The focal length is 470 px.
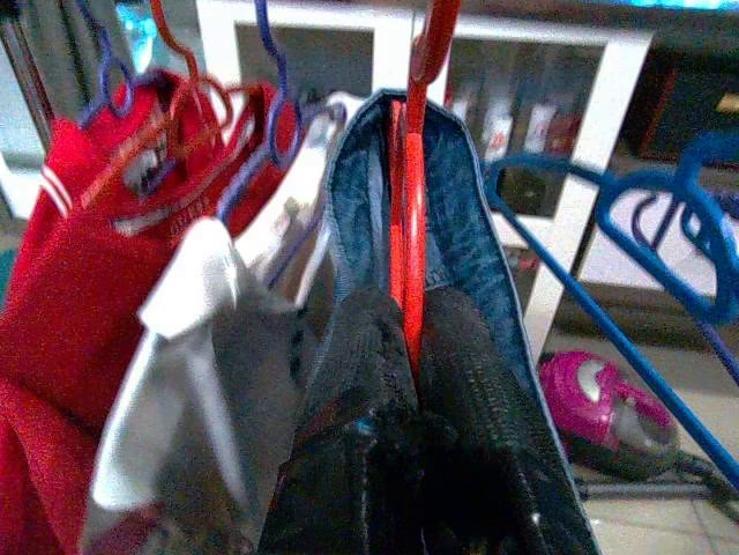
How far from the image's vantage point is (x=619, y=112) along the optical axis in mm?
771

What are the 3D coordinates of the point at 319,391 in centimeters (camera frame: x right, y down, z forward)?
(-0.7, 1.7, 6.7)

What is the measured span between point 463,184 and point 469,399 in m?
0.120

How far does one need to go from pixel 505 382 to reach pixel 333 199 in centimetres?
9.7

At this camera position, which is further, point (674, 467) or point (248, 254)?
point (674, 467)

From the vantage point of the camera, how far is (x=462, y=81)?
0.832 metres

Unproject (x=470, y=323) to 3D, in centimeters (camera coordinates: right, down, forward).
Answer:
(1.7, 0.9, 7.9)

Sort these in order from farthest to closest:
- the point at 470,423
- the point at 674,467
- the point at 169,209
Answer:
the point at 674,467 → the point at 169,209 → the point at 470,423

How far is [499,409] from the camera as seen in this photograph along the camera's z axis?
61mm

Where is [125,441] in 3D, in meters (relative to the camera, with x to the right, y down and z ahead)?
(-0.102, 0.071, 0.193)

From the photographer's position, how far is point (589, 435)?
0.950 metres

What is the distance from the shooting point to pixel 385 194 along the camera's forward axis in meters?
0.147

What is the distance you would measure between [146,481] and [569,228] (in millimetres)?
861

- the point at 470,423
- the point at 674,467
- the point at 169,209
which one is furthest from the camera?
the point at 674,467

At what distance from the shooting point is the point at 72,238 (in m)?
0.231

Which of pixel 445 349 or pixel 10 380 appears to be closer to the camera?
pixel 445 349

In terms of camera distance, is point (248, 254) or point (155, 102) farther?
point (155, 102)

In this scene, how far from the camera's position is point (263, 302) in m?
0.234

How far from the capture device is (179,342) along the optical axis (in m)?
0.201

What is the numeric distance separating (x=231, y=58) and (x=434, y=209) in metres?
0.744

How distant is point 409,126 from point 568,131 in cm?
83.6

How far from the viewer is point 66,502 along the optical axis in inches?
8.68

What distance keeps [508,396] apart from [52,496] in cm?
24.5
